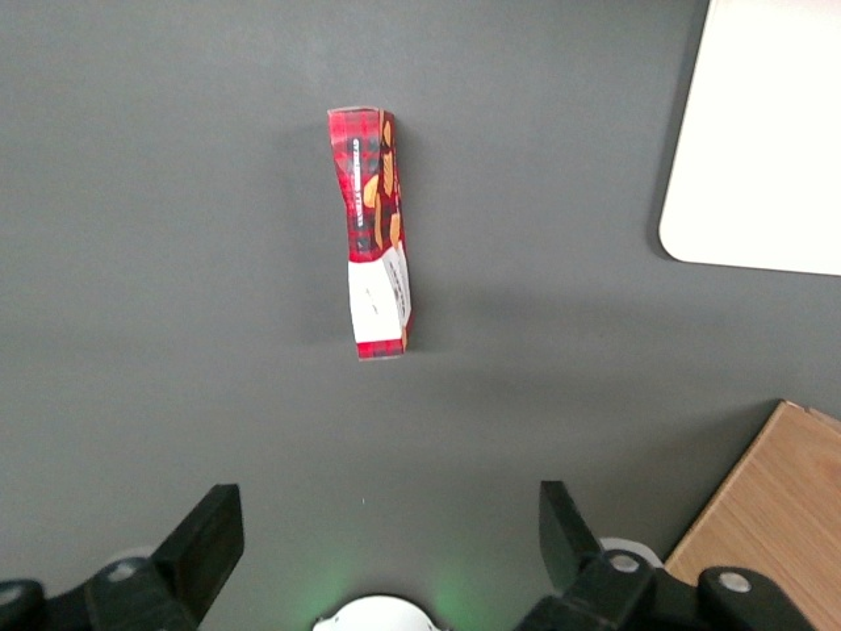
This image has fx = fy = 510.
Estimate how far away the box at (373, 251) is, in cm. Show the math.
Actual span ≈ 21.0 cm
Edge pixels: (360, 108), (383, 356)
Span in pixels = √((383 − 360)² + (356 − 108)²) = 249 px
Distance = focal length × actual span ÷ span in pixels = 510 × 21.0 ÷ 249 = 43.0 cm
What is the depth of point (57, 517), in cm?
65.5
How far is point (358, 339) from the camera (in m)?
0.45
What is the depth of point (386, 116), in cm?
45.0
